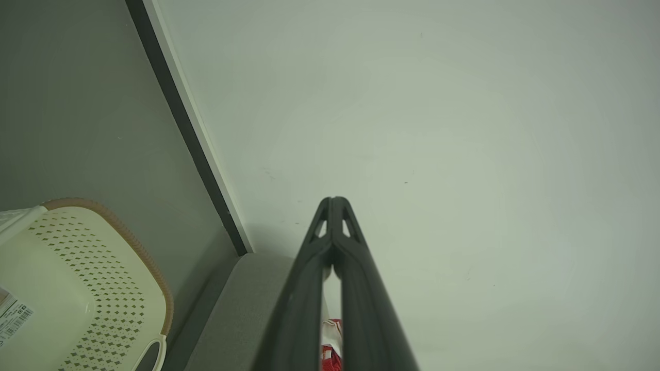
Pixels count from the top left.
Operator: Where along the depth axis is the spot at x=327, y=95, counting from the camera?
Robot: 56.6cm.
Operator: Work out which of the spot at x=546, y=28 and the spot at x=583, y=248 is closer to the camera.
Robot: The spot at x=546, y=28.
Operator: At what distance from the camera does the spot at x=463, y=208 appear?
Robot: 71.3cm.
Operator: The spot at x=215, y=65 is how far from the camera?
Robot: 53.7cm.
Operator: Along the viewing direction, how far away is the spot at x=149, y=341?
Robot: 41.7cm.
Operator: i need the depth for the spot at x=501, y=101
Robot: 54.9cm.
